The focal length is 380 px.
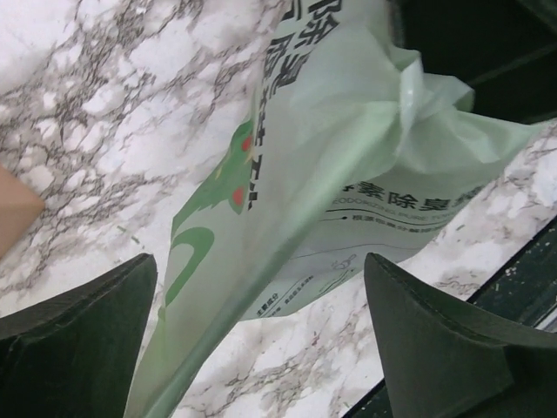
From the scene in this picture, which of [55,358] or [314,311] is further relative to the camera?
[314,311]

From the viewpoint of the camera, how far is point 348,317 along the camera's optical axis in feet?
1.17

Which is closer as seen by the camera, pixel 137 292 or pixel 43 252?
pixel 137 292

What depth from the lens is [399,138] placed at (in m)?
0.11

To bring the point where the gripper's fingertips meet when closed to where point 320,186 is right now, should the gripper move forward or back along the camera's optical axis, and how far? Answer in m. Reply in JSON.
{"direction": "back", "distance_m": 0.031}

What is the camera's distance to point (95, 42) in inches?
12.91

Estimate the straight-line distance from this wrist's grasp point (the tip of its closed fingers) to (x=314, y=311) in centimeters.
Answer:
22.4

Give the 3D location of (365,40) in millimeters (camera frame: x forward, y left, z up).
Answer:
(122, -28, 54)

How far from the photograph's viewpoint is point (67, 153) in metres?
0.33

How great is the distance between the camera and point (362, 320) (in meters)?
0.36

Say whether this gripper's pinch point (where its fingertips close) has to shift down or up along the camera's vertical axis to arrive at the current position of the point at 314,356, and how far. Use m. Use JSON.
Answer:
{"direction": "down", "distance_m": 0.121}

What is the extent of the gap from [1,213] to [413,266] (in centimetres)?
35.0

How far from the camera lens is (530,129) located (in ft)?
0.38

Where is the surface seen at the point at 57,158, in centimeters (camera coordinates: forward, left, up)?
(33.4, 19.8, 4.5)

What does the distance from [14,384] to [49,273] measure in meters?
0.32

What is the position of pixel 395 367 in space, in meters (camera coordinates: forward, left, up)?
(0.112, -0.035, -0.047)

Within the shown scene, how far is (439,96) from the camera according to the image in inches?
4.52

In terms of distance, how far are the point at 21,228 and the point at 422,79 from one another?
34.9 centimetres

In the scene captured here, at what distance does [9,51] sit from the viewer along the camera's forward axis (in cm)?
32.5

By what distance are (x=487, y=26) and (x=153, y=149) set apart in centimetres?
28.9

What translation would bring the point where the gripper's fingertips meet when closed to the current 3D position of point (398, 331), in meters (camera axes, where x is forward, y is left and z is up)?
(-0.040, -0.042, -0.015)

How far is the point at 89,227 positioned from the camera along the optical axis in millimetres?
340

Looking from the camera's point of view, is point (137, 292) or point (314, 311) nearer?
point (137, 292)

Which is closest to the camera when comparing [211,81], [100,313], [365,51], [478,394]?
[478,394]

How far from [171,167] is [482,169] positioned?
0.891ft

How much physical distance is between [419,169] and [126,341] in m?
0.11

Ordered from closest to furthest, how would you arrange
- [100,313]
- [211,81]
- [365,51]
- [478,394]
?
[478,394] < [100,313] < [365,51] < [211,81]
